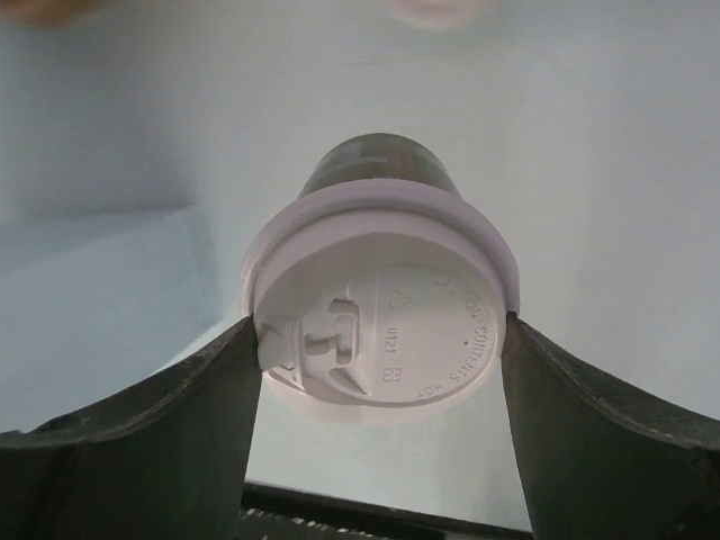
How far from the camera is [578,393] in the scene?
0.086 metres

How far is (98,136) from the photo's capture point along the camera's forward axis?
441mm

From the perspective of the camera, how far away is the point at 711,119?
30.3 cm

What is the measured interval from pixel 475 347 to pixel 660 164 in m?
0.259

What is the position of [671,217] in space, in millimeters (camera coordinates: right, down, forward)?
(218, -37, 325)

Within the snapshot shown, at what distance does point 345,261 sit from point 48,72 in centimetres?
44.0

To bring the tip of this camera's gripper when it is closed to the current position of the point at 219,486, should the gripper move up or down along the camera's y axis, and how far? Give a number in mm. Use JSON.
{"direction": "down", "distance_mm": 29}

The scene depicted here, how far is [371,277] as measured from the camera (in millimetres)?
135

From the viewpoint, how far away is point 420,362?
0.501 ft

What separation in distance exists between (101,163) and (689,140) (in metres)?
0.472

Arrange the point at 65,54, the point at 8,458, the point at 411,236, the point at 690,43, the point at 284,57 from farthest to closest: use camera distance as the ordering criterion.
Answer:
the point at 65,54 → the point at 284,57 → the point at 690,43 → the point at 411,236 → the point at 8,458

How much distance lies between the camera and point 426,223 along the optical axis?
13.0 cm

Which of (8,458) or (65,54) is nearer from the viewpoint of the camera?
(8,458)

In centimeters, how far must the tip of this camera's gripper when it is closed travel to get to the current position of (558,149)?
25.0

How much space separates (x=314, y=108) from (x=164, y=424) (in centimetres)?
33.4

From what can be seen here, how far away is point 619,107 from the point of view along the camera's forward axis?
1.040 feet

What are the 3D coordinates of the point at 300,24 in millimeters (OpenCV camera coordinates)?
(-44, -184, 364)

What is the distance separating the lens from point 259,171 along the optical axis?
405mm

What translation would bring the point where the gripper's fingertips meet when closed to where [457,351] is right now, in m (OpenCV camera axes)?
(0.023, 0.008, 0.000)

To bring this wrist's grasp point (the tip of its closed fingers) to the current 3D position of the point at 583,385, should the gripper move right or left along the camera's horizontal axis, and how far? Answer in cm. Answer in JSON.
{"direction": "right", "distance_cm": 3.5}

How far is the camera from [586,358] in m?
0.367

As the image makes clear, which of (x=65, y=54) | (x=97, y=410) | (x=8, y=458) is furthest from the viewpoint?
(x=65, y=54)

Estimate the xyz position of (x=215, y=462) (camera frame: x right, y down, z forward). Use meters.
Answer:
(-0.030, 0.040, 0.102)

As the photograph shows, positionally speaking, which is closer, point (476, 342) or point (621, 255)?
point (476, 342)

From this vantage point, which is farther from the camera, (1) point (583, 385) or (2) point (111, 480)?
(1) point (583, 385)

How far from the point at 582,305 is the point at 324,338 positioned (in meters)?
0.278

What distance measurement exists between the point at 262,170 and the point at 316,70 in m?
0.091
